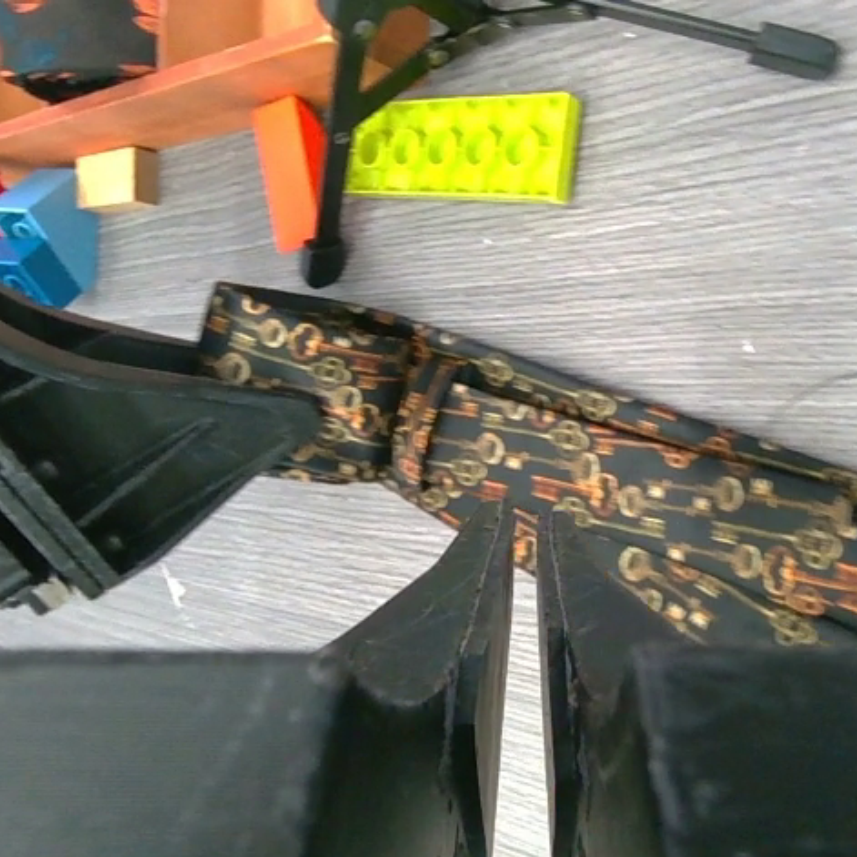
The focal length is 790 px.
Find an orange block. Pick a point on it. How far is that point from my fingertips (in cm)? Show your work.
Where the fingertips would meet: at (519, 528), depth: about 14.9 cm
Orange block: at (288, 126), depth: about 29.4 cm
Ahead = object depth - fingertip depth = 29.4 - 14.9 = 14.5 cm
Right of the fingertips: about -9.0 cm
Down from the fingertips: about -13.4 cm
Straight-line distance = sqrt(ahead^2 + right^2 + down^2) = sqrt(14.5^2 + (-9.0)^2 + (-13.4)^2) = 21.7 cm
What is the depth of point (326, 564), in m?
0.324
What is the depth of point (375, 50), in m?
0.242
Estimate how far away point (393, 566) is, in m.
0.304
